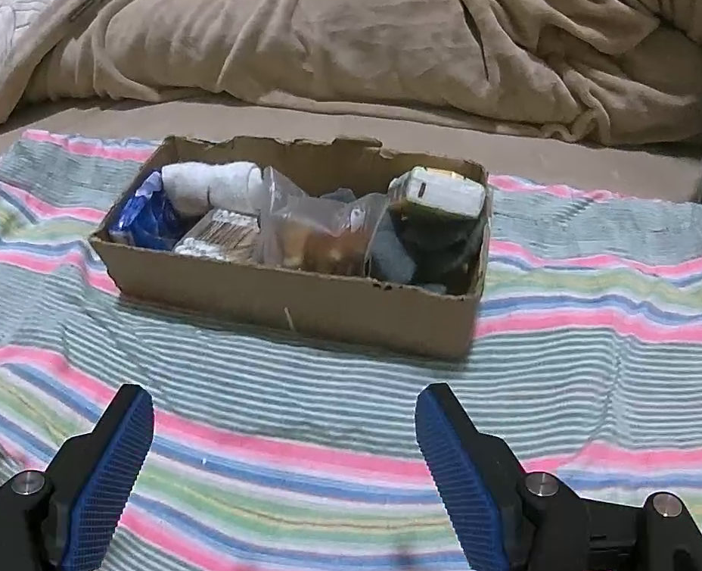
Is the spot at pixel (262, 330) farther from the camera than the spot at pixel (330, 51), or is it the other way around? The spot at pixel (330, 51).
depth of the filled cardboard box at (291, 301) 27.2cm.
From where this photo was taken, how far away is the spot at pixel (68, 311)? 30.6cm.
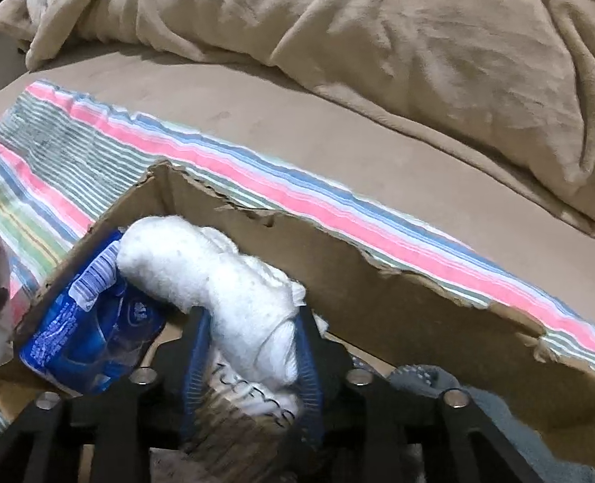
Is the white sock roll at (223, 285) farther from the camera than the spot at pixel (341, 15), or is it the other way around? The spot at pixel (341, 15).
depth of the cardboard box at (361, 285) 12.0cm.
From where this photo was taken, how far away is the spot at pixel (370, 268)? 11.2cm.
